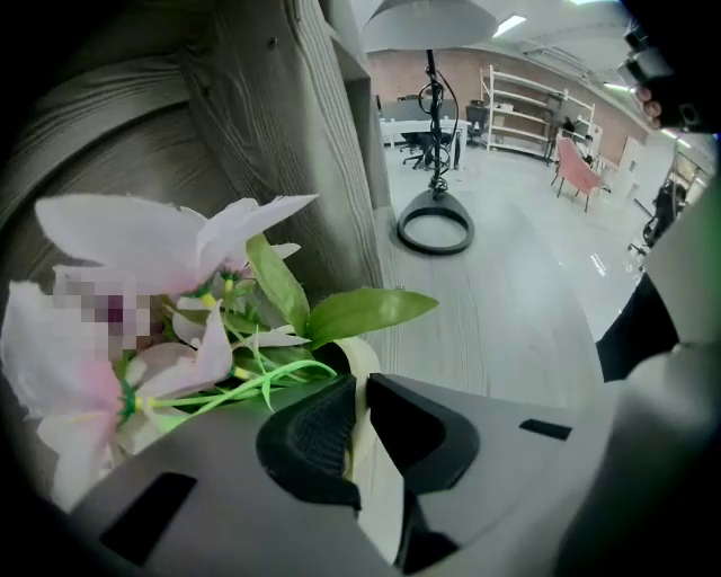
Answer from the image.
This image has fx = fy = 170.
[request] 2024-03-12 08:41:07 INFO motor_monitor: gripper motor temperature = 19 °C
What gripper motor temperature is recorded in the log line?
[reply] The recorded gripper motor temperature is 19 °C.
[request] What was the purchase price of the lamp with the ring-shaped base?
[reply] The photo cannot show its price
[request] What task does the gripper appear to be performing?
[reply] Handling artificial-looking flowers
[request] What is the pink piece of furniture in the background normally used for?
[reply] Sitting on
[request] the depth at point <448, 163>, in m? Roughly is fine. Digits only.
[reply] 2.02
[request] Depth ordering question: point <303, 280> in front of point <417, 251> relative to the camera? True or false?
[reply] True.
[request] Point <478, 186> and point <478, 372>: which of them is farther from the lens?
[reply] point <478, 186>
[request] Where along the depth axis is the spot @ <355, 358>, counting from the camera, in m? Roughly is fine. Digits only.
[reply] 0.11
